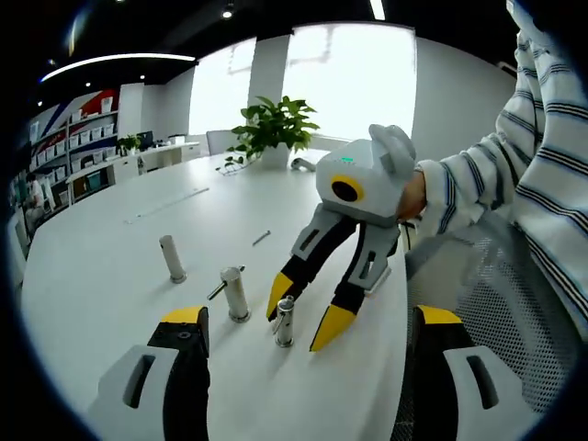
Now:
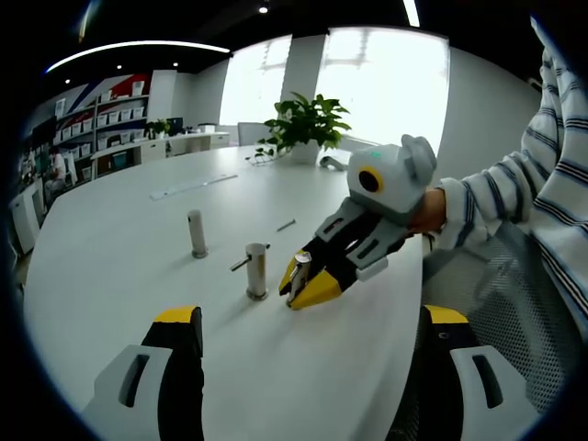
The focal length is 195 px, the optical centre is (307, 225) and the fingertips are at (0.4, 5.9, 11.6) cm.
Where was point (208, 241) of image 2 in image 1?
[184, 264]
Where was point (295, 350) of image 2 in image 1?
[288, 370]
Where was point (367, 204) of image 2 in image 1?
[344, 211]
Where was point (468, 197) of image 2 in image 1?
[448, 179]
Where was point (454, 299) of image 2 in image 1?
[439, 286]
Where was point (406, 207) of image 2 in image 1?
[391, 210]
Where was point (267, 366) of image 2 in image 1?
[263, 388]
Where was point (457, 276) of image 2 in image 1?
[440, 262]
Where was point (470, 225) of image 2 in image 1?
[452, 209]
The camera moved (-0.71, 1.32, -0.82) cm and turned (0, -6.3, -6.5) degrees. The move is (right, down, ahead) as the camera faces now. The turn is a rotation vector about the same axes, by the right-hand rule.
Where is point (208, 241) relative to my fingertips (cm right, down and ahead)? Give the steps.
Same point in image 1: (184, 264)
Lens distortion: too large to triangulate
Estimated depth ~ 27.5 cm
Right of the camera ~ -15.4 cm
Down from the camera ~ 2.6 cm
From the fingertips = (right, down, depth) - fingertips = (-15.4, 2.6, 27.5) - (0.4, 5.9, 11.6) = (-15.8, -3.3, 15.9) cm
Between the fingers? no
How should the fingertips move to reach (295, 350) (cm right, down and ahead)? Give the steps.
Same point in image 1: (288, 370)
Lens distortion: too large to triangulate
Estimated depth ~ 15.4 cm
Right of the camera ~ -1.1 cm
Down from the camera ~ 11.7 cm
From the fingertips = (right, down, depth) - fingertips = (-1.1, 11.7, 15.4) - (0.4, 5.9, 11.6) = (-1.5, 5.8, 3.8) cm
Between the fingers? no
